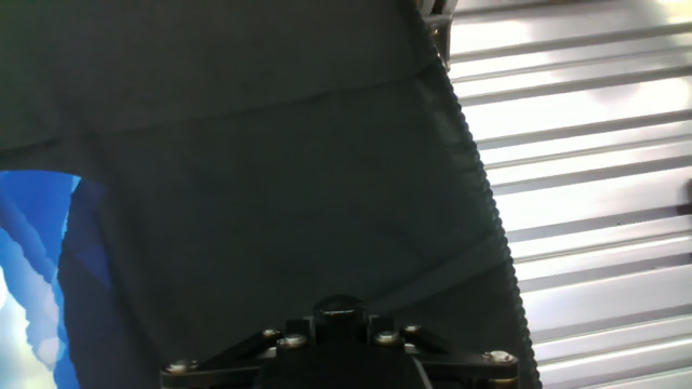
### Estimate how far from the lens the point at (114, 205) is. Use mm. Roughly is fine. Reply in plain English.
Around 400 mm.

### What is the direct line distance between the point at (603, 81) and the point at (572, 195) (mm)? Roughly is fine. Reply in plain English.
Roughly 114 mm.

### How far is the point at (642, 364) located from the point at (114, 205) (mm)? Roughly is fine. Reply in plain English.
Roughly 437 mm.

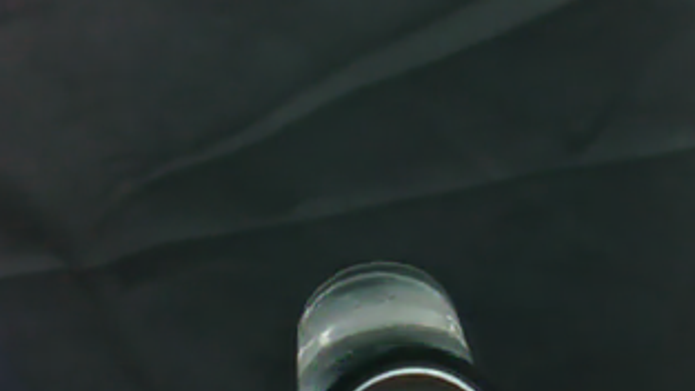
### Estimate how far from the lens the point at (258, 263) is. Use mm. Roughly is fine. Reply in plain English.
Around 395 mm.

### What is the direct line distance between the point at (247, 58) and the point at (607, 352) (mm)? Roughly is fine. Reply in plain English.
Roughly 196 mm.

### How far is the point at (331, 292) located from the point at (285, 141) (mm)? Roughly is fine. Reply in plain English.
Roughly 63 mm.

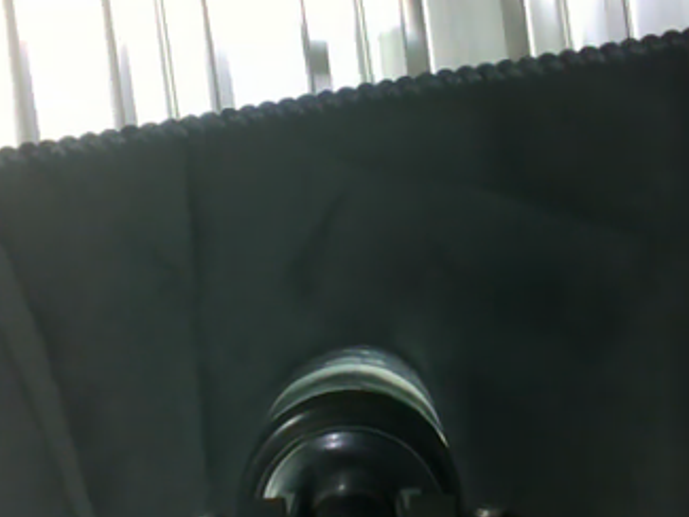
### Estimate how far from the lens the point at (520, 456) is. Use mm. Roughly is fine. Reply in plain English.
Around 376 mm.

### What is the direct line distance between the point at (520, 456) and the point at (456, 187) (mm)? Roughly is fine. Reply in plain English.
Roughly 109 mm.

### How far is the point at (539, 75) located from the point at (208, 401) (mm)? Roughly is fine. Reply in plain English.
Roughly 185 mm.

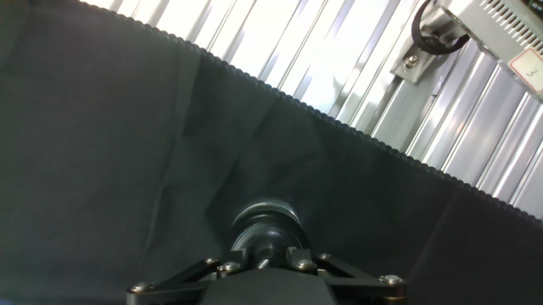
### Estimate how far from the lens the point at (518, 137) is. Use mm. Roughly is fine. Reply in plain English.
Around 393 mm.

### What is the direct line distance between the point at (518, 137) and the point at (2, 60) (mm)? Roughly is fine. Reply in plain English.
Roughly 520 mm.

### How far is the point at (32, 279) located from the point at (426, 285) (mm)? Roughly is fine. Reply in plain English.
Roughly 391 mm.

